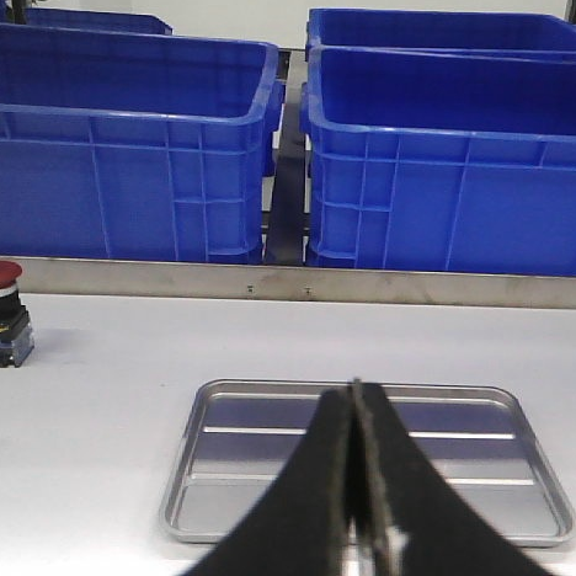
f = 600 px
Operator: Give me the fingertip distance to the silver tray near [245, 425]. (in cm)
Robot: approx 32 centimeters
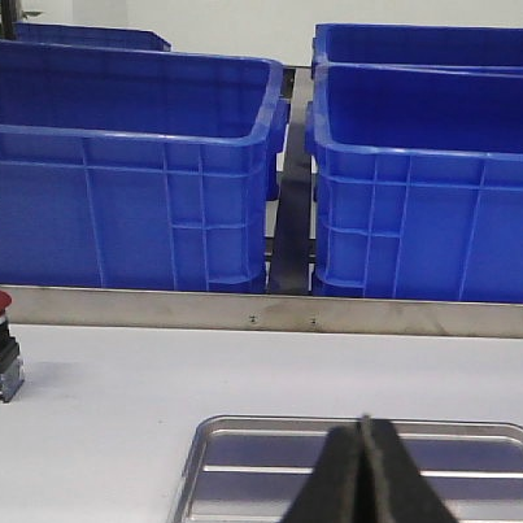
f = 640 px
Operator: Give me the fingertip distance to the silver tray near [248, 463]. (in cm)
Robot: approx 32 centimeters
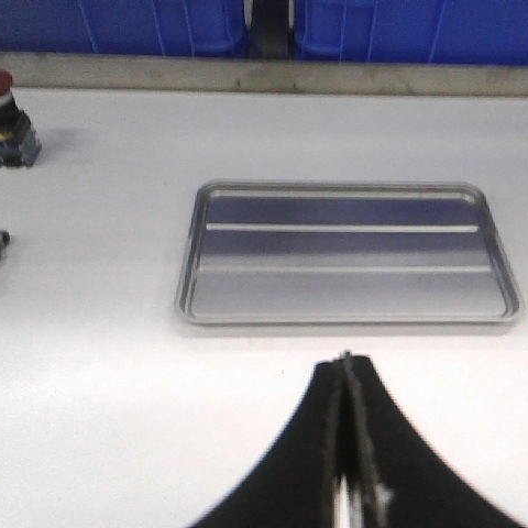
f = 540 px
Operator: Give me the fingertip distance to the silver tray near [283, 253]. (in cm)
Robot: approx 29 centimeters
